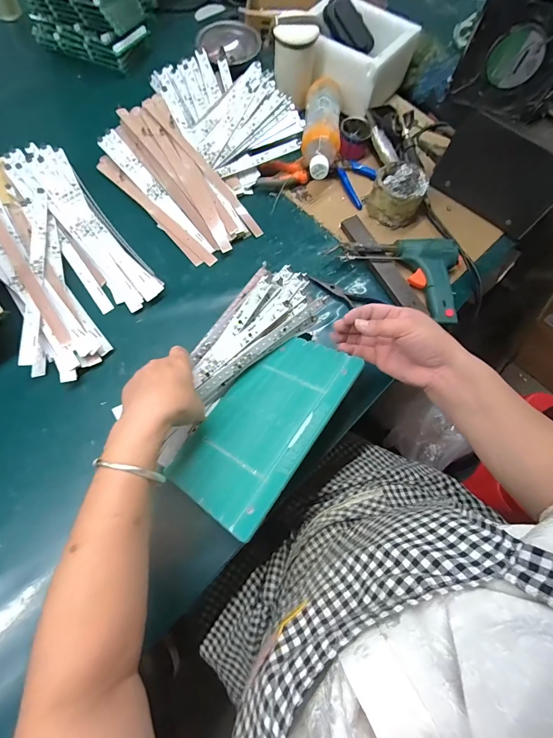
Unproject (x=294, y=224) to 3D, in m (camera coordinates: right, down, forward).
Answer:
(0.031, -0.245, 0.578)

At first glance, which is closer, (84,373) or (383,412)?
(84,373)

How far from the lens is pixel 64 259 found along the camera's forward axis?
513 mm

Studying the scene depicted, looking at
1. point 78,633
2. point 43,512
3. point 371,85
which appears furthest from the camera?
point 371,85

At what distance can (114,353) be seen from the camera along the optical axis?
0.476m

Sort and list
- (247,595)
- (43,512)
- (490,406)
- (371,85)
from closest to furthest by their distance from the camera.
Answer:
(490,406) → (43,512) → (247,595) → (371,85)

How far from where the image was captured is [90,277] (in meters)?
0.515

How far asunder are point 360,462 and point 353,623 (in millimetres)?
334

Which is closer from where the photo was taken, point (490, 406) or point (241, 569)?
point (490, 406)

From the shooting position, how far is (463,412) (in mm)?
367

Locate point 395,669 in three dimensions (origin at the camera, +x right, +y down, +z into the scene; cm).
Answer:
(6.5, 16.5, 18.8)

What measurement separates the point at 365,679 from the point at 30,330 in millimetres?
500

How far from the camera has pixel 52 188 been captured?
20.31 inches

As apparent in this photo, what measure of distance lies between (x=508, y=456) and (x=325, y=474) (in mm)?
249

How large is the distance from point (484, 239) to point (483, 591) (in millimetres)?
575

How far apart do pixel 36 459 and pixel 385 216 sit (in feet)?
2.011

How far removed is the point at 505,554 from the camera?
21.5 centimetres

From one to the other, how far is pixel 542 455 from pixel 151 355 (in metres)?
0.477

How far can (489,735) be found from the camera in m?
0.147

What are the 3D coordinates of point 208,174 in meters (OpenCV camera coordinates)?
(-0.110, -0.316, 0.557)

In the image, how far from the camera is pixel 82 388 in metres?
0.454

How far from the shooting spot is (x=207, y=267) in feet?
1.764

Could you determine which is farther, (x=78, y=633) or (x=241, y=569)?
(x=241, y=569)
